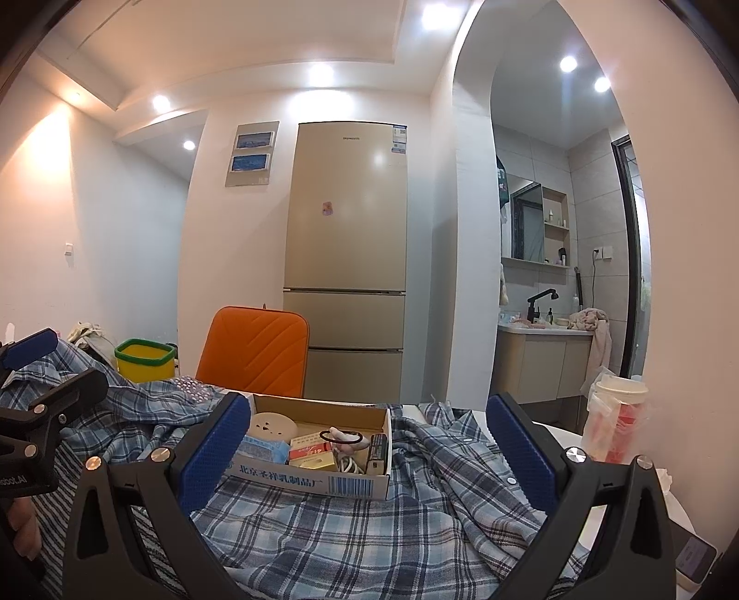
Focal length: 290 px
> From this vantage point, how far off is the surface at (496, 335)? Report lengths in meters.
1.31 meters.
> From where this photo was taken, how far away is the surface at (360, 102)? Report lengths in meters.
1.61 meters.
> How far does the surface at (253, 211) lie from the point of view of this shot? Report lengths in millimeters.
1624 millimeters.
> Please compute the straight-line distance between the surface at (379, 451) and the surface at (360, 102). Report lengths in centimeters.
209 centimeters.
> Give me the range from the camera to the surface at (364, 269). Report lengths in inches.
46 inches.
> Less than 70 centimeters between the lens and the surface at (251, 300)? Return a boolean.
False
